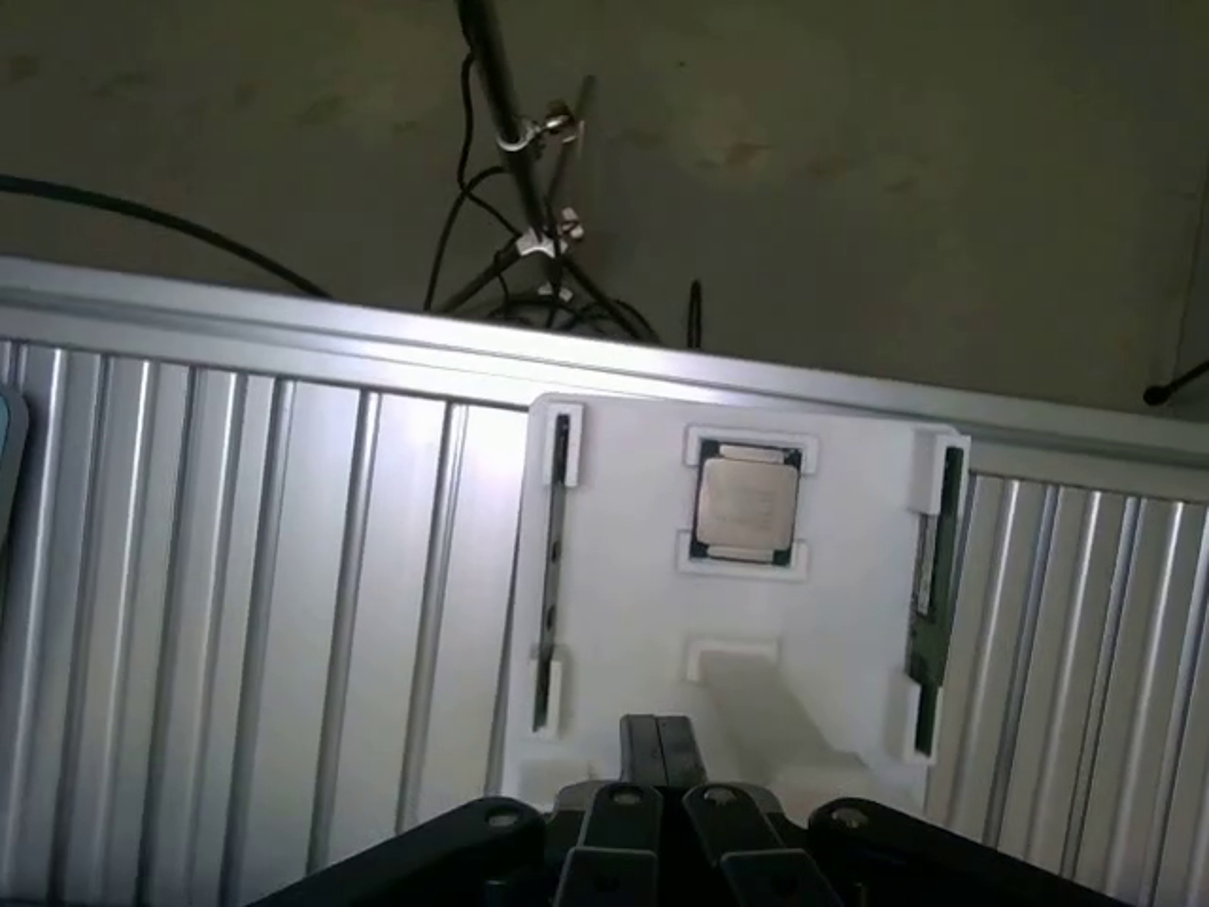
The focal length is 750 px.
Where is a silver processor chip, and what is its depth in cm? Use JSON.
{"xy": [745, 482], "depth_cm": 32.4}
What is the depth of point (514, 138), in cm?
50.1
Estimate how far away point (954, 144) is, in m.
1.211
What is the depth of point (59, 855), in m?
0.340
